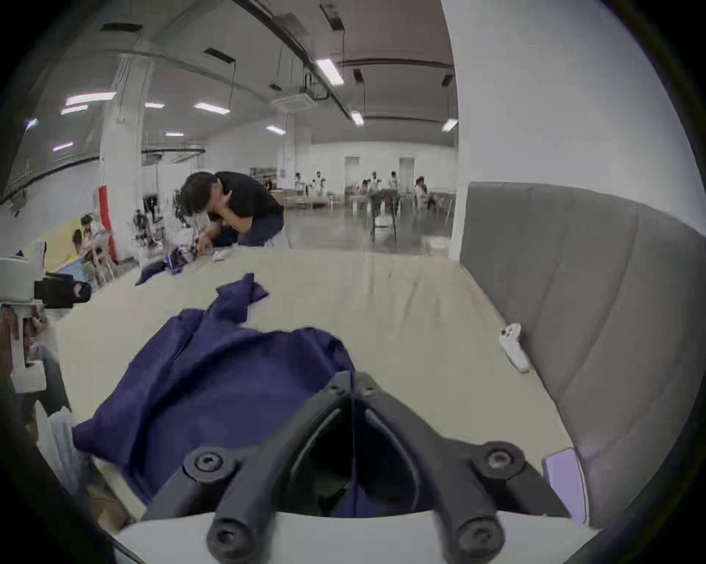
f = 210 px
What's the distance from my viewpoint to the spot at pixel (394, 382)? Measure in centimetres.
35.0
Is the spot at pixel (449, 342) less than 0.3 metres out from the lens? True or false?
false
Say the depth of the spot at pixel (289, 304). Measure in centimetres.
58.4
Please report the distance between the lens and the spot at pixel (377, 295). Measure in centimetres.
64.1
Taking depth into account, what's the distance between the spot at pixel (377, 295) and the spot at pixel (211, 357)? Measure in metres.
0.479
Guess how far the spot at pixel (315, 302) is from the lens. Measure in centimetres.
59.9
